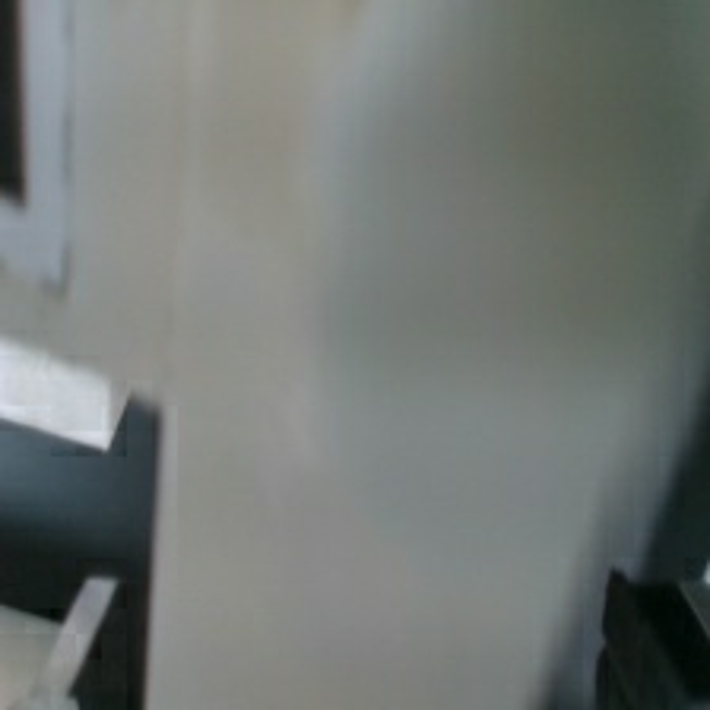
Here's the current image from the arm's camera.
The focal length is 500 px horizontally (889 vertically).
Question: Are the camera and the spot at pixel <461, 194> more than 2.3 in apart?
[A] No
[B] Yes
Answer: B

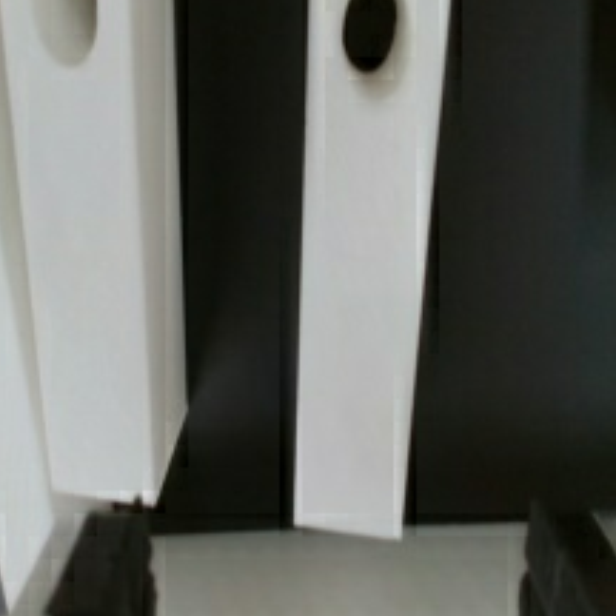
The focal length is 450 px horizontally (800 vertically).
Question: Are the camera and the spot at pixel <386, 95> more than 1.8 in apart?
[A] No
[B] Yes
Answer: B

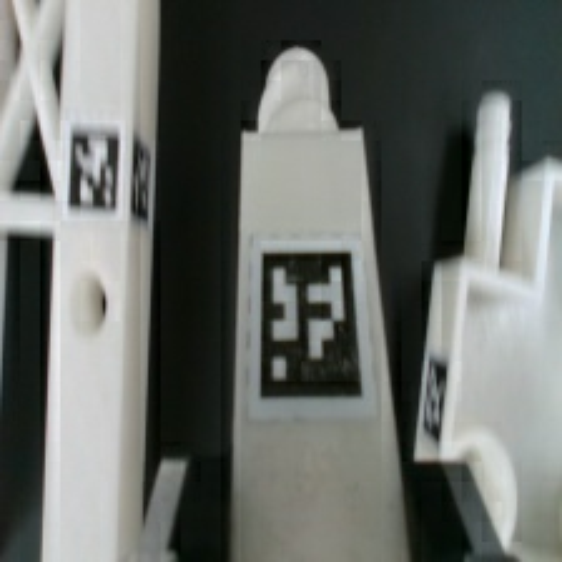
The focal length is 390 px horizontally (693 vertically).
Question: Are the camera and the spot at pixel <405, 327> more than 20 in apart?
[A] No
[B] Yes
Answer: A

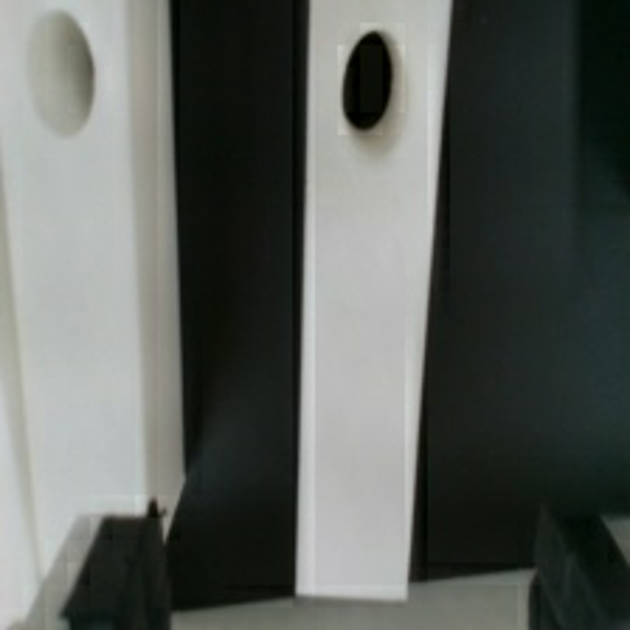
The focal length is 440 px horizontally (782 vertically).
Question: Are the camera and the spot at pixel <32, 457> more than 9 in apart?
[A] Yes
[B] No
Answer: B

